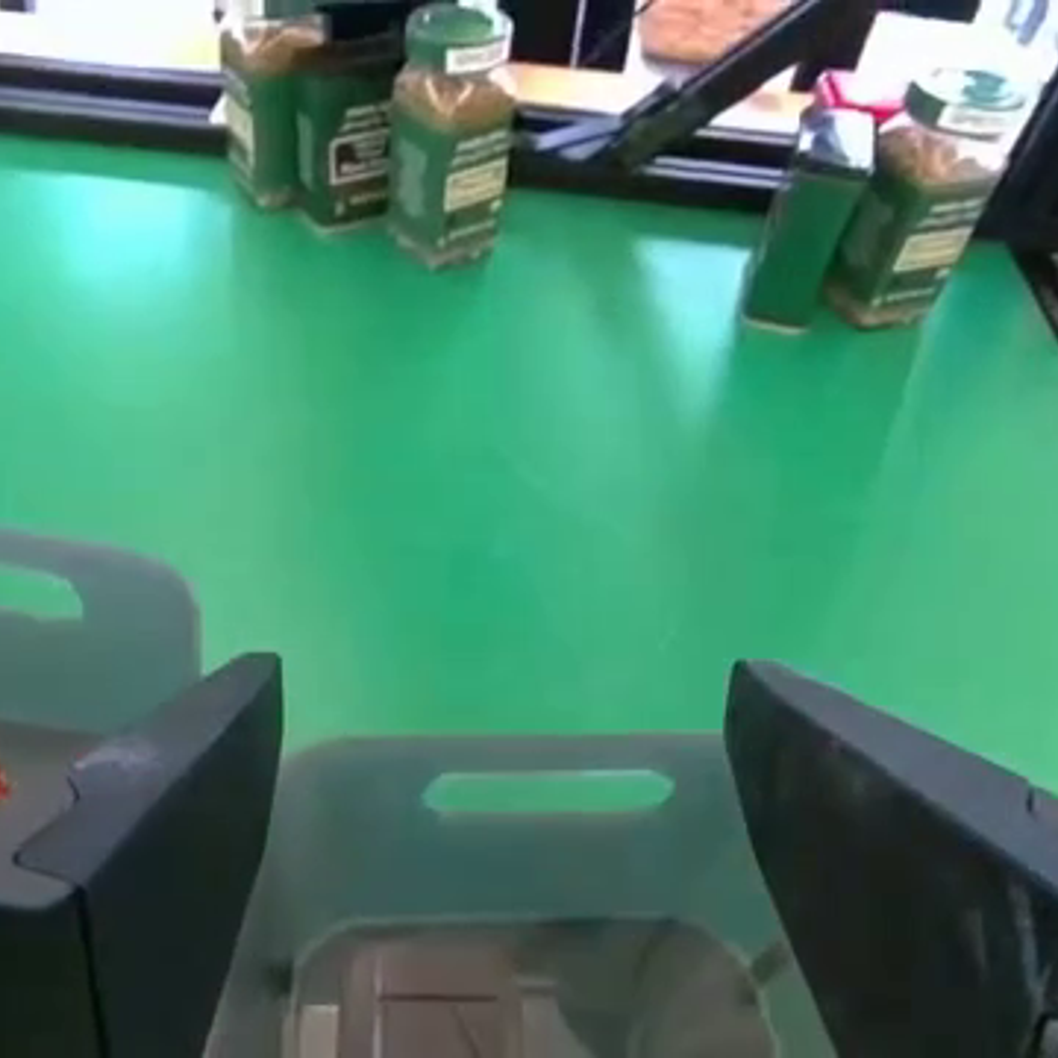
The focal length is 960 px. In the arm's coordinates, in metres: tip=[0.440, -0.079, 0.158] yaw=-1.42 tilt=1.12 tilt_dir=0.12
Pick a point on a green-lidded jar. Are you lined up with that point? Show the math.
Green-lidded jar: at (456, 101)
Where the gripper would land if lowered vertically: below the image
Error right in the image ≈ 0.017 m
Error up in the image ≈ 0.356 m
Image right, in the arm's axes = (cos(yaw), sin(yaw)) = (cos(-1.42), sin(-1.42)) = (0.150, -0.989)
Image up, in the arm's axes = (-sin(yaw), cos(yaw)) = (0.989, 0.150)
Move = error right × image right + error up × image up = 0.017 × (0.150, -0.989) + 0.356 × (0.989, 0.150) = (0.355, 0.037) m
New position = tip + move = (0.440, -0.079) + (0.355, 0.037) = (0.795, -0.042) m
Distance to move = √(0.355² + 0.037²) = 0.357 m
Lined up (within 0.02 m)? 0.357 ≥ 0.02, so no
